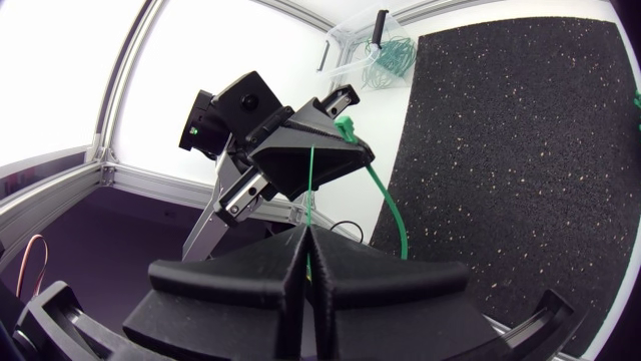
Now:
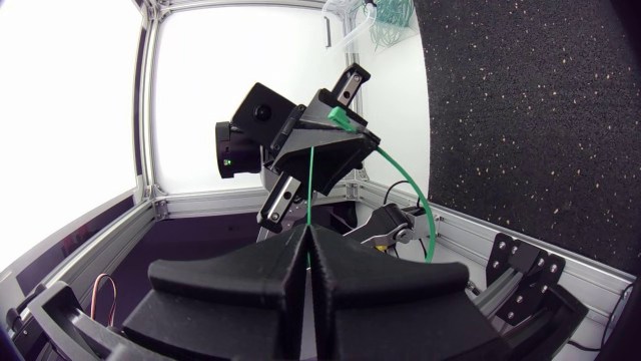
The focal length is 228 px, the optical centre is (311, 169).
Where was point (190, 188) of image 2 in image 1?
[142, 163]
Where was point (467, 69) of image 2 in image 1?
[444, 135]
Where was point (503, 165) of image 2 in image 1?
[452, 233]
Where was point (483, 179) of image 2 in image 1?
[428, 240]
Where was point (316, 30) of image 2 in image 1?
[315, 51]
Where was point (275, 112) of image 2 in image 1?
moved
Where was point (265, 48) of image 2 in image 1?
[259, 51]
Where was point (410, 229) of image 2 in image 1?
hidden
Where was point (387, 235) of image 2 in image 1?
hidden
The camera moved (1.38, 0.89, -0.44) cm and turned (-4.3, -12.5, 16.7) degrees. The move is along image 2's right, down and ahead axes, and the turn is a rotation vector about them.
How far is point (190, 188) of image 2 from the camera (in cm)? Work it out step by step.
In image 1: (142, 163)
Lens distortion: too large to triangulate
Depth ≈ 70.6 cm
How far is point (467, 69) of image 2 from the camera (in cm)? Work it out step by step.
In image 1: (444, 135)
Lens distortion: too large to triangulate
Depth ≈ 34.7 cm
